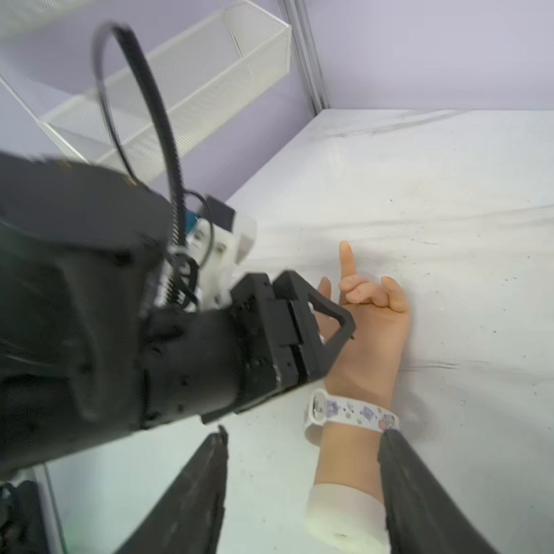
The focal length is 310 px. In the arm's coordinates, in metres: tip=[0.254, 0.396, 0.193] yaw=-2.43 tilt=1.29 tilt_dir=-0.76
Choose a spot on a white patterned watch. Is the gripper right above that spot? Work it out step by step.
White patterned watch: pixel (344, 410)
Going straight down, the gripper lands at: (372, 526)
Error right in the picture ≈ -0.009 m
Error up in the picture ≈ 0.059 m
Picture right, in the arm's axes = (cos(yaw), sin(yaw)) = (cos(-2.43), sin(-2.43)) = (-0.757, -0.653)
Picture up, in the arm's axes = (-sin(yaw), cos(yaw)) = (0.653, -0.757)
Move = error right × picture right + error up × picture up = -0.009 × (-0.757, -0.653) + 0.059 × (0.653, -0.757) = (0.045, -0.039) m
Target = tip + move = (0.254, 0.396) + (0.045, -0.039) = (0.299, 0.357) m
Distance to move = √(0.045² + (-0.039)²) = 0.060 m
Lined up (within 0.02 m)? 0.060 ≥ 0.02, so no
